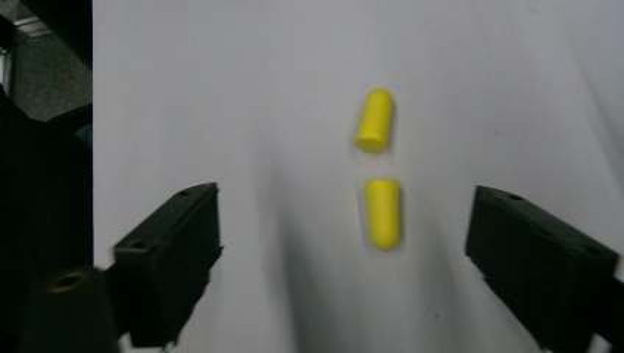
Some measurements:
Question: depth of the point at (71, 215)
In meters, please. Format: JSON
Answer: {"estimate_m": 0.192}

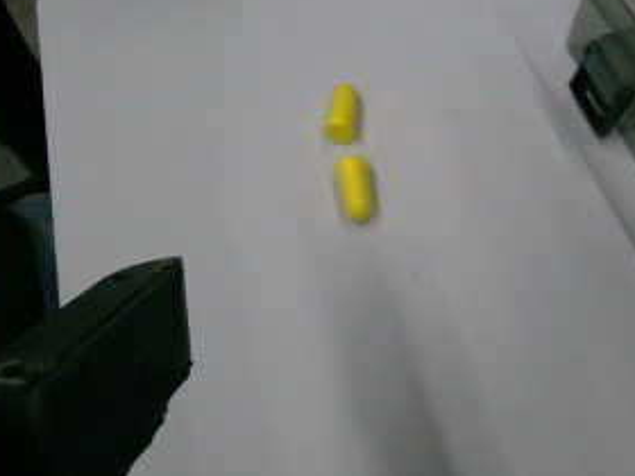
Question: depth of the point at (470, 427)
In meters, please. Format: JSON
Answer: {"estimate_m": 0.155}

